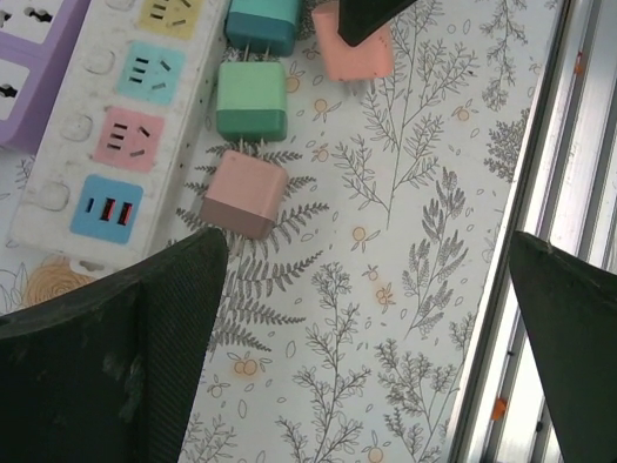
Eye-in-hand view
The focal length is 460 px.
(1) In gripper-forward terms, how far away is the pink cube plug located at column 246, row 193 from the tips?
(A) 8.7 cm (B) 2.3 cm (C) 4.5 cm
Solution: (A) 8.7 cm
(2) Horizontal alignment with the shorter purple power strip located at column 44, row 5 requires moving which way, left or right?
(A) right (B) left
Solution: (B) left
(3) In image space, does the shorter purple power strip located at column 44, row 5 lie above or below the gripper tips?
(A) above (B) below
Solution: (A) above
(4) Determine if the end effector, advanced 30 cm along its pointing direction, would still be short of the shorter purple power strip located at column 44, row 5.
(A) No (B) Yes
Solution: (A) No
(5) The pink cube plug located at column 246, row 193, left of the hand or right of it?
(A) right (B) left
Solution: (B) left
